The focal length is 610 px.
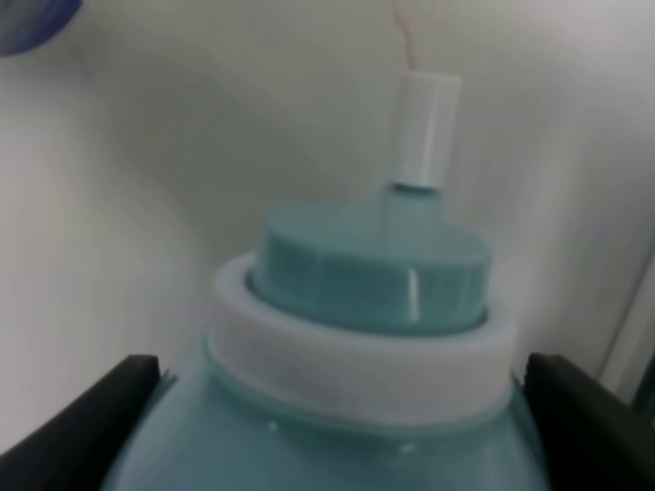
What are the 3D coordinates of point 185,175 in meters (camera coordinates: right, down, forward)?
(-0.043, -0.023, 0.191)

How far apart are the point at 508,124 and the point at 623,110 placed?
3.2 centimetres

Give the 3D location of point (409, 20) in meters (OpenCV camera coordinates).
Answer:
(0.024, -0.064, 0.174)

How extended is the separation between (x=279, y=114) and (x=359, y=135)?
2.4 cm

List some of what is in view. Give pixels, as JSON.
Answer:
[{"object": "sharpener", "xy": [370, 268]}]

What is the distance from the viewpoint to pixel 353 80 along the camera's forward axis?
0.582 feet

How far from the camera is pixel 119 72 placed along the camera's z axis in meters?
0.187

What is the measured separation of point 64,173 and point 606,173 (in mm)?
163

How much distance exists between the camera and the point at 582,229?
0.601 feet

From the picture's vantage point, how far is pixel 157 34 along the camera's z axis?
18.3 cm

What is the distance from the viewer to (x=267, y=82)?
0.181 m

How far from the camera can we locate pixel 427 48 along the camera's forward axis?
0.574 ft

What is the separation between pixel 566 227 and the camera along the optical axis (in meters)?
0.183

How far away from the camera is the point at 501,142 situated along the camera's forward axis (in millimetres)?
178
